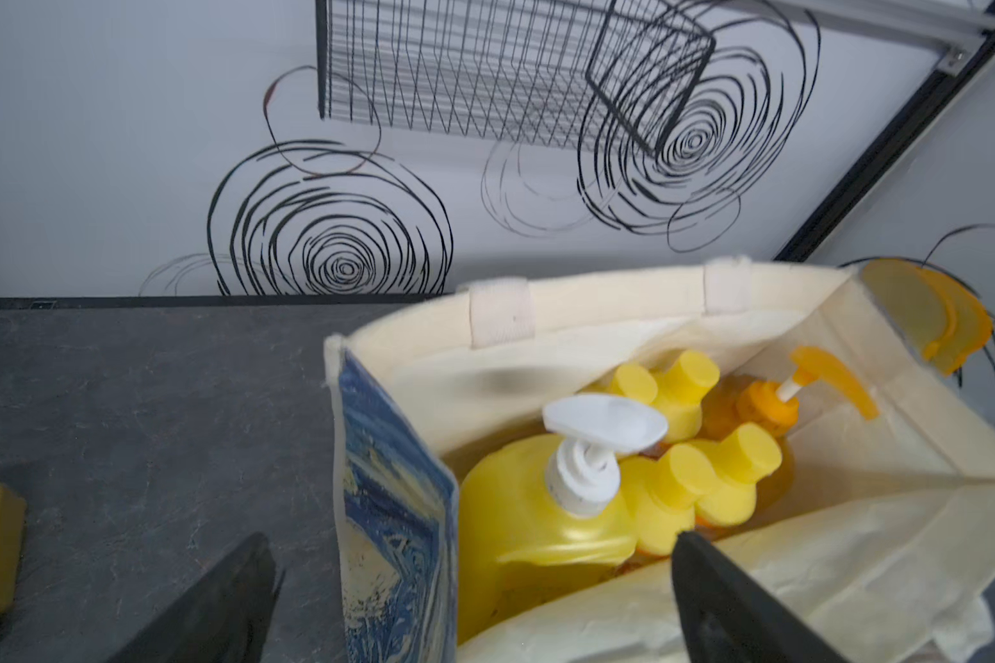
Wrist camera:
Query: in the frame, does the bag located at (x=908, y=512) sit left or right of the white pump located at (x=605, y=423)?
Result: right
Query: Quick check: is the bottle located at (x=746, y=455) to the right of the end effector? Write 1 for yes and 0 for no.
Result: 1
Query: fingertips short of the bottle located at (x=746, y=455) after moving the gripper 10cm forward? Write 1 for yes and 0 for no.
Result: 1
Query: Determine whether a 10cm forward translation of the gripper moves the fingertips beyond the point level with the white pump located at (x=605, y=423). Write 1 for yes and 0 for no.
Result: 1
